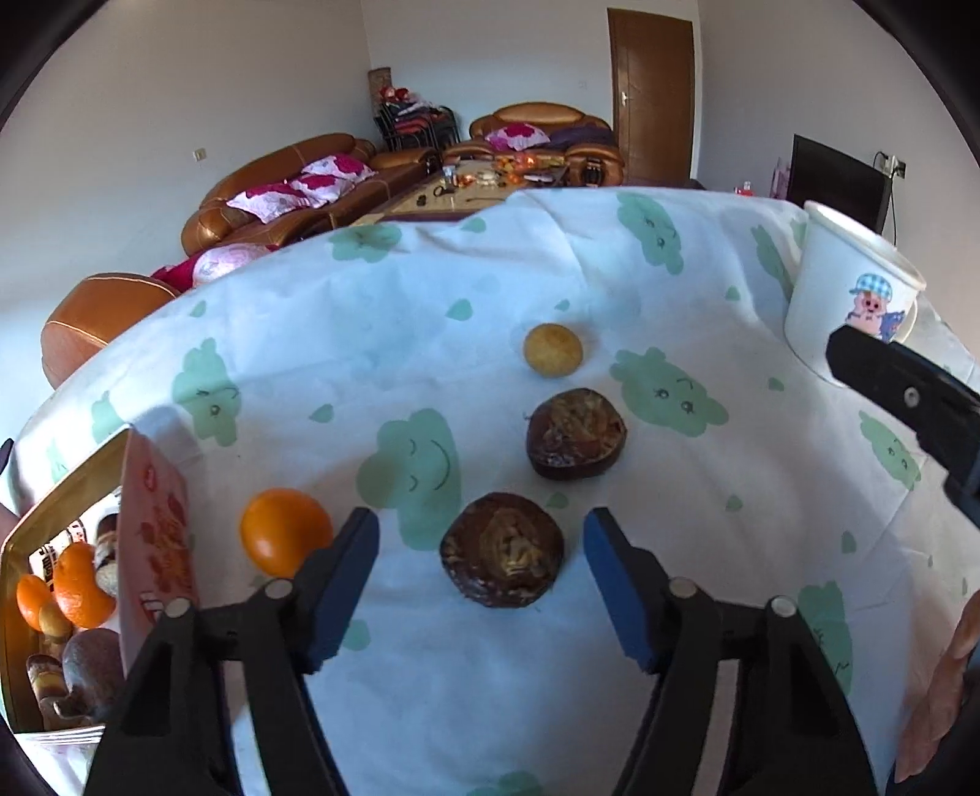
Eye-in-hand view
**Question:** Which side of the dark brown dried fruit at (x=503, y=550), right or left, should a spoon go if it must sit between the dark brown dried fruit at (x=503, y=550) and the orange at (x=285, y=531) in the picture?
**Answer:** left

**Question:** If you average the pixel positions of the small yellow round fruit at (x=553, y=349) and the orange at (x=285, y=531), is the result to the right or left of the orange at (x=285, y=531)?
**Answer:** right

